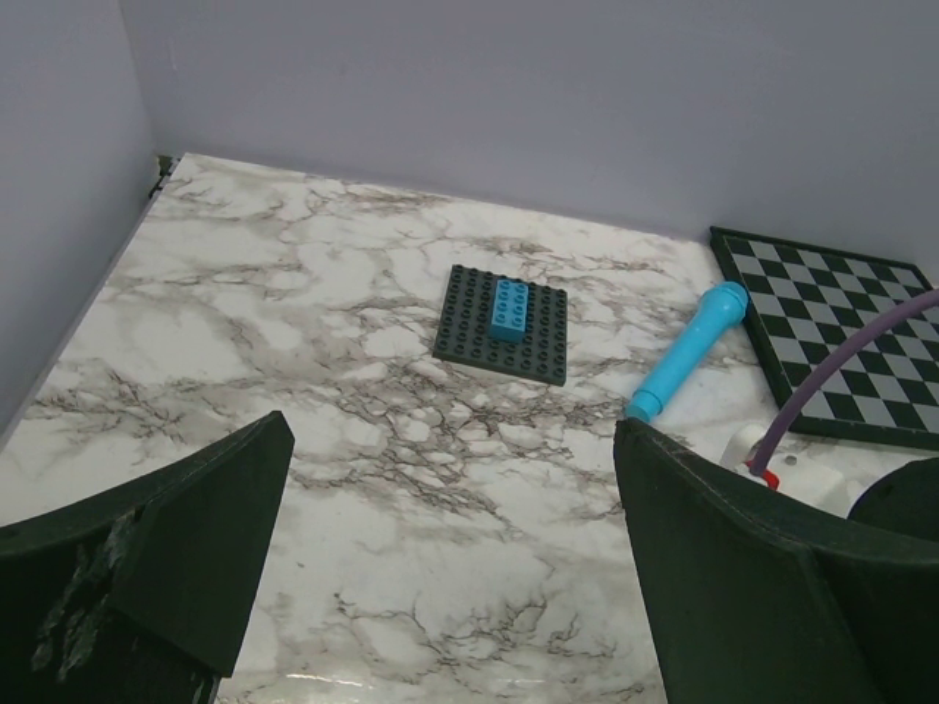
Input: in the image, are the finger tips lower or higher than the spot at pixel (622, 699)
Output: Higher
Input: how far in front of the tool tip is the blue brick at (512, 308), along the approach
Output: 31.4 cm
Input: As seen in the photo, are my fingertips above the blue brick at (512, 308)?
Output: No
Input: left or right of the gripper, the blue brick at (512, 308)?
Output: Right
